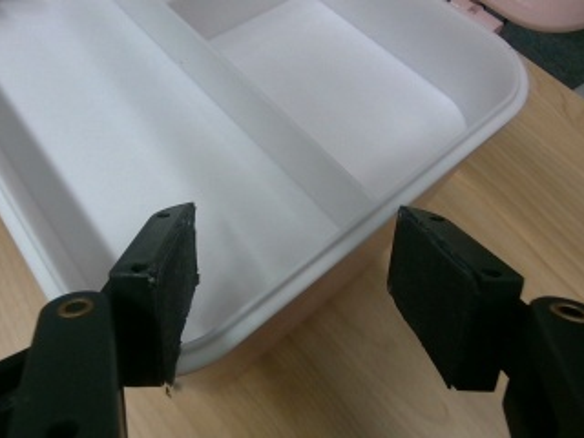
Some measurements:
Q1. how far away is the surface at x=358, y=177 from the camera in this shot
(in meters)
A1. Roughly 0.210 meters

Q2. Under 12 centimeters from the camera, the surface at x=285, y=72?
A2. No

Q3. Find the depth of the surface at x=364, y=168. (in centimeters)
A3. Roughly 21.3 centimeters

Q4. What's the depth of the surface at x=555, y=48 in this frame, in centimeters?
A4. Roughly 129.9 centimeters

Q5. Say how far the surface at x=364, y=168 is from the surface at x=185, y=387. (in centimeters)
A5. Roughly 14.6 centimeters

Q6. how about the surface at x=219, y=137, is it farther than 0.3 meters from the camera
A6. No

